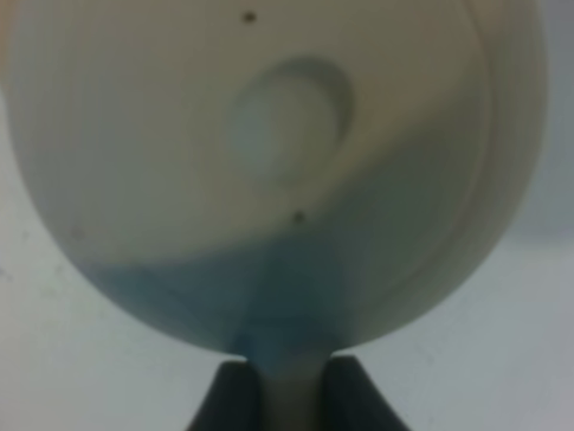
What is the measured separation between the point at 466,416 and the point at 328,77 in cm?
11.9

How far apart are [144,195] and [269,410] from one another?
6.6 centimetres

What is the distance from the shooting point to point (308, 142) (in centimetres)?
16.1

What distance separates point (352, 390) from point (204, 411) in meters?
0.021

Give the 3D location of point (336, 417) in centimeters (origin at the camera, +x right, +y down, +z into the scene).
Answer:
(0.7, 2.7, 9.7)

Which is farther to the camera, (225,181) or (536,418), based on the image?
(536,418)

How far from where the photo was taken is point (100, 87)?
0.153m

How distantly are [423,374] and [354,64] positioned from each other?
101mm

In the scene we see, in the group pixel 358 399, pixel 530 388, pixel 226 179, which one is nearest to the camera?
pixel 358 399

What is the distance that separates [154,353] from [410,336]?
75 millimetres

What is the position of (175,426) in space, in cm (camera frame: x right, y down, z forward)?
(-3.4, 6.5, 22.2)

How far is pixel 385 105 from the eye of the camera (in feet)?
0.529

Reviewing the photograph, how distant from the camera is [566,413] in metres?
0.222

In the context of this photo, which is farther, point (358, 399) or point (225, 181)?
point (225, 181)

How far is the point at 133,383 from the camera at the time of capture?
21.7cm

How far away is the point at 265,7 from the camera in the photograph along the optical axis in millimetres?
149

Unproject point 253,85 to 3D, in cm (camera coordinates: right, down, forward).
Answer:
(-0.7, -2.8, 15.5)

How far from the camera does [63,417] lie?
0.220 m

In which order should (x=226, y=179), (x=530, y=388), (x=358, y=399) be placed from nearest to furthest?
(x=358, y=399) → (x=226, y=179) → (x=530, y=388)

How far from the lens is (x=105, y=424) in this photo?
222mm

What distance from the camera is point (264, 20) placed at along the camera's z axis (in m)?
0.150

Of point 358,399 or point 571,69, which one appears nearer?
point 358,399
